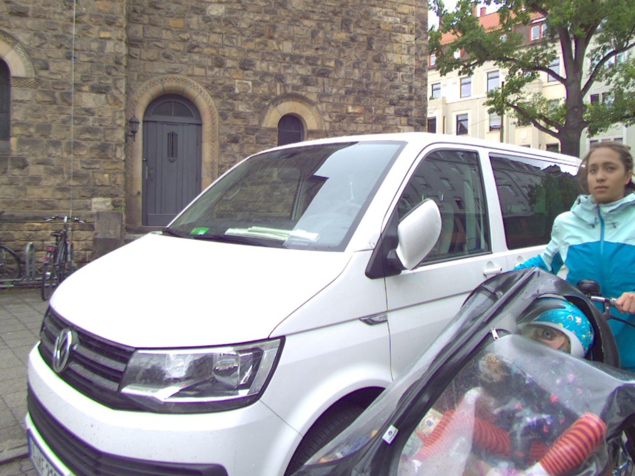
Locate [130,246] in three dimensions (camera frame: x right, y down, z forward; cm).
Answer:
(-105, 4, 269)

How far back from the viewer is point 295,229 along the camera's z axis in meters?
2.38

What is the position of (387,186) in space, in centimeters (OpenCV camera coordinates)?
(32, -23, 230)

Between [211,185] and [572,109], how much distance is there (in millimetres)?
28292

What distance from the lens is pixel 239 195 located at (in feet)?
11.2

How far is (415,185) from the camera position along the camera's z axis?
239 cm

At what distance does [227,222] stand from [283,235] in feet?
2.89

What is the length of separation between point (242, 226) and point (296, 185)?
4.47 ft

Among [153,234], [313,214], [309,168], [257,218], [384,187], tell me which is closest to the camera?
[384,187]

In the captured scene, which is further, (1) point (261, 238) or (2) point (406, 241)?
(2) point (406, 241)

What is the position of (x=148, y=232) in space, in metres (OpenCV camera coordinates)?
(-1.10, -0.03, 3.14)

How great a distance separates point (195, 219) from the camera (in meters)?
3.31

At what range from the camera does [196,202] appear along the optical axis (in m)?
3.29

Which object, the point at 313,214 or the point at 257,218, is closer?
the point at 313,214

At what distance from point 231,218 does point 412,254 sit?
4.01 feet

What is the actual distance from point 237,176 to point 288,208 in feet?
2.23

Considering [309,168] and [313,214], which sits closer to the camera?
[313,214]

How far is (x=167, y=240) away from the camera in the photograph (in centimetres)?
280

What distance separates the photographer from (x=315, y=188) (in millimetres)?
4052

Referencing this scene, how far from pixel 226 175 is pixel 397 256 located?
1.28 m

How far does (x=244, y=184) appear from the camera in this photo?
321 centimetres

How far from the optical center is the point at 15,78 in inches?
312

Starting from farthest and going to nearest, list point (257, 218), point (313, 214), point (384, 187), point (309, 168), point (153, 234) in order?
point (309, 168), point (153, 234), point (257, 218), point (313, 214), point (384, 187)
